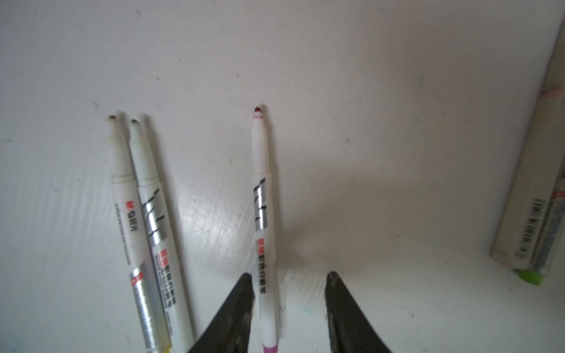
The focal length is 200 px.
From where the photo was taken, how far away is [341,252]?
12.0 centimetres

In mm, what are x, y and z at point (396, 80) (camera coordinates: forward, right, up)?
(109, 61, 48)

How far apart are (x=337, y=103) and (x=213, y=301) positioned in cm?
12.9

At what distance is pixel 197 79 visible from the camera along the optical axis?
0.102 metres

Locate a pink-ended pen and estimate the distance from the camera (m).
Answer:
(263,214), 0.109 m

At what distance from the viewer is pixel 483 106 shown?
0.113m

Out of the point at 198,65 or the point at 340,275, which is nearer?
the point at 198,65

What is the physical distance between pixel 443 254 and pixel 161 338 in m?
0.175

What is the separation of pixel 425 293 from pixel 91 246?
7.82 inches

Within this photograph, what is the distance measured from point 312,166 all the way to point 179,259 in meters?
0.092

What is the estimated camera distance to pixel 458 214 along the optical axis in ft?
0.395

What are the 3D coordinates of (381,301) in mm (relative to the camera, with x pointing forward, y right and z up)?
(125, 61, -76)

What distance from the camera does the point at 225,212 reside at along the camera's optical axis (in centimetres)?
11.2

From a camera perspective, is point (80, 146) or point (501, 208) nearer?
point (80, 146)

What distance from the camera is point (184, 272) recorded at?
115mm

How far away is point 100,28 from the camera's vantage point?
0.314ft

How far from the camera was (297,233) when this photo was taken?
0.382 feet
